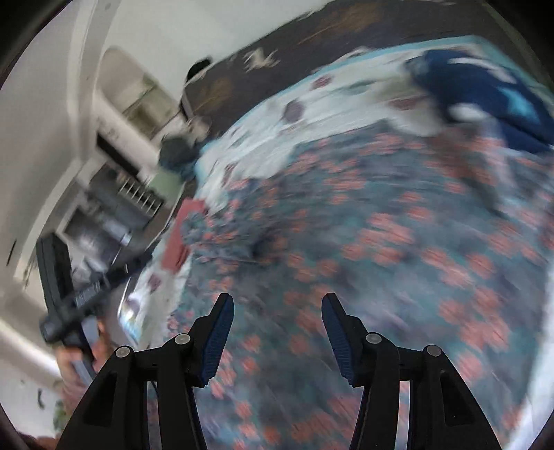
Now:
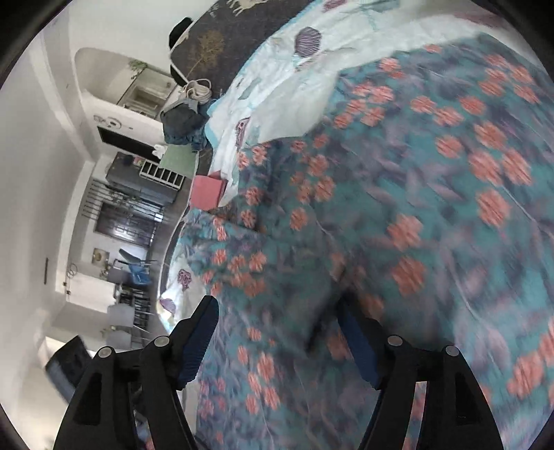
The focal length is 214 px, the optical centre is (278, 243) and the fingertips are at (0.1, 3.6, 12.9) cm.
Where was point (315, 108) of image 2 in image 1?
[279, 164]
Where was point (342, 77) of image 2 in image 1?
[299, 146]
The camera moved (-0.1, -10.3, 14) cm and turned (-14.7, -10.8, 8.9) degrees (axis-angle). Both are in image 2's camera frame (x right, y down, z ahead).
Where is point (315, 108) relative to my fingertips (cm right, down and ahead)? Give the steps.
Match in image 1: (279, 164)
Lens distortion: too large to triangulate
Depth by eye ≈ 18.5 cm
Right of the camera ≈ 3.8 cm
Down from the camera ≈ -13.9 cm
Offset = (right, down, depth) − fingertips = (3.8, -13.9, 18.5) − (0.1, 3.6, 12.9) = (3.7, -17.5, 5.6) cm
If I closed now, would that point be between the fingertips? no
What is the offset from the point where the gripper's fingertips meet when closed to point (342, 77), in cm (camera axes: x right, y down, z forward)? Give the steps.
Match in image 1: (299, 146)
Lens distortion: too large to triangulate
Depth by eye ≈ 14.8 cm
Right of the camera ≈ 6.0 cm
Down from the camera ≈ -15.6 cm
Offset = (right, down, depth) − fingertips = (6.0, -15.6, 14.8) − (0.1, 3.6, 12.9) = (5.9, -19.2, 1.9) cm
If I closed now, would that point be between the fingertips? no
